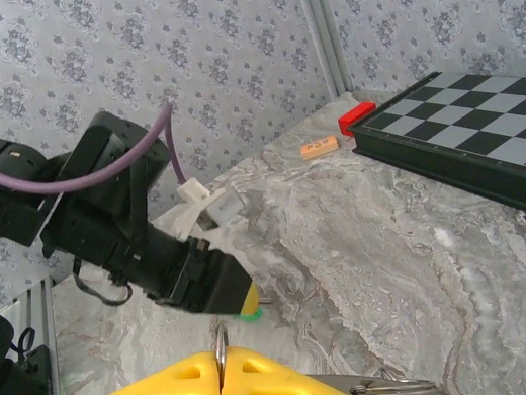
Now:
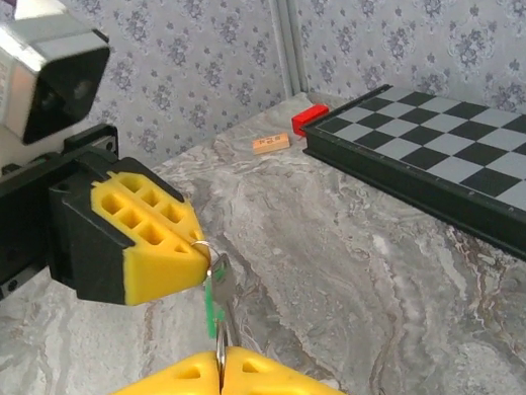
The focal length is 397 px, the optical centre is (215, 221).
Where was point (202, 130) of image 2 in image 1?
[250, 142]
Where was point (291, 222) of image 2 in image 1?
[347, 223]
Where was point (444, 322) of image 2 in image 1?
[522, 313]
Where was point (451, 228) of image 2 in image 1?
[522, 213]
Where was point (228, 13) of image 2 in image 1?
[263, 27]
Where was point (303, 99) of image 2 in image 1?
[349, 99]
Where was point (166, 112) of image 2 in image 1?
[213, 130]
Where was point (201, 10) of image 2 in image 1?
[237, 28]
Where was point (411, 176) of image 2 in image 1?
[469, 163]
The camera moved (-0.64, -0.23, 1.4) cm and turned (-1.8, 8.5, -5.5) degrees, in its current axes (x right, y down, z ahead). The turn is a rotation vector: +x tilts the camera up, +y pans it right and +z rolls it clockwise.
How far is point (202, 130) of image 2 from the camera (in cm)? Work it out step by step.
In image 1: (250, 142)
Lens distortion: small
Without the rotation = (250, 142) rotated by (1.8, -8.5, 5.5) degrees = (199, 130)
Parallax in x = 199 - 202 = -3 px, too small to triangulate
Depth: about 82.3 cm
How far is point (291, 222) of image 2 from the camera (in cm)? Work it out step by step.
In image 1: (347, 223)
Lens distortion: small
Without the rotation = (347, 223) rotated by (1.8, -8.5, 5.5) degrees = (284, 220)
Parallax in x = 284 - 291 = -7 px, too small to triangulate
Depth: about 50.3 cm
